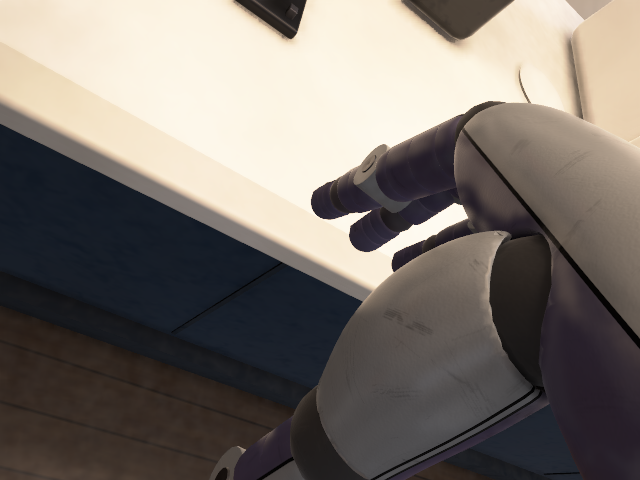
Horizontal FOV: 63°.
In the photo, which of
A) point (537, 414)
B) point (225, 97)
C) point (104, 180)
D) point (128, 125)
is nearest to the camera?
point (128, 125)

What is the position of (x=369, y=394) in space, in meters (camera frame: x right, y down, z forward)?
(0.009, 0.027, 0.090)

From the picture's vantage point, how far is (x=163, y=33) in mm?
566

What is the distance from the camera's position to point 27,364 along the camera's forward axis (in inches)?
50.02

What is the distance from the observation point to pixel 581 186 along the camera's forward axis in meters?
0.08

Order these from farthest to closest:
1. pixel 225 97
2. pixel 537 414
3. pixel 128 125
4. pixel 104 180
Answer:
pixel 537 414 > pixel 104 180 > pixel 225 97 > pixel 128 125

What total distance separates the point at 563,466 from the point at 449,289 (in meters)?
2.20

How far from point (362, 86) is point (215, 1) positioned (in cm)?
23.1

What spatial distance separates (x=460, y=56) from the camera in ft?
3.16

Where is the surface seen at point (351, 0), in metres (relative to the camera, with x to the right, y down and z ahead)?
(0.049, -0.374, 0.814)

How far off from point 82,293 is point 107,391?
0.915ft

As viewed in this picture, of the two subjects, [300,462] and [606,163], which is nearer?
[606,163]

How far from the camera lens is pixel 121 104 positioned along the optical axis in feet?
1.65

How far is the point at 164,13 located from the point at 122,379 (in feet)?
3.54

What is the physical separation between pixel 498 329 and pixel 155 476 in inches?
57.95

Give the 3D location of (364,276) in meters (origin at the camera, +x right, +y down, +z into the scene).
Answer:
(0.052, 0.043, 0.610)

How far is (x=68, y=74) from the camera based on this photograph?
0.48m

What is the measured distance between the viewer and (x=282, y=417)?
5.313 feet

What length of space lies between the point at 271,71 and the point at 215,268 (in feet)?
1.65

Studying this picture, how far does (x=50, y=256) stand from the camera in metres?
1.12

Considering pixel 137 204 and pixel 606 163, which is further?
pixel 137 204

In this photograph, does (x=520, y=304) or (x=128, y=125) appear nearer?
(x=520, y=304)

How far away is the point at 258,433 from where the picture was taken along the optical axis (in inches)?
61.18
